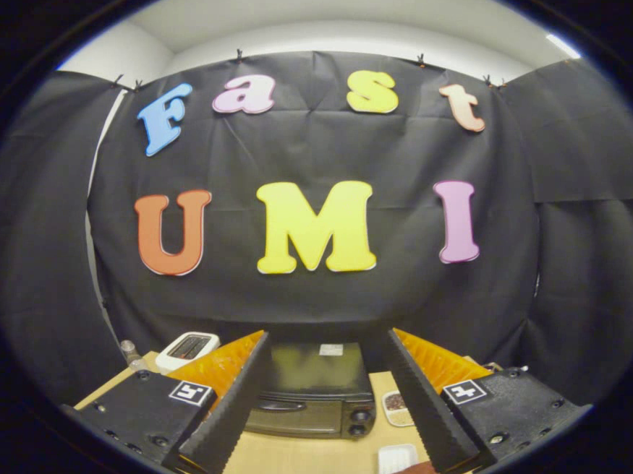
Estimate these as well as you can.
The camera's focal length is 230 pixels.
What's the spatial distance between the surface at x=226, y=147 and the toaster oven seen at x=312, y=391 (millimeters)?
802 millimeters
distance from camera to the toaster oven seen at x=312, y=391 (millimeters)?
305 millimeters
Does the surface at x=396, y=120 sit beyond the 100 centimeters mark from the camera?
nope
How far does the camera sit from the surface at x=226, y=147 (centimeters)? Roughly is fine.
68 centimeters
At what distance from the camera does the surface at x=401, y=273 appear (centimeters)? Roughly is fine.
66 centimeters
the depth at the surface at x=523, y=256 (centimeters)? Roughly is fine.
62 centimeters
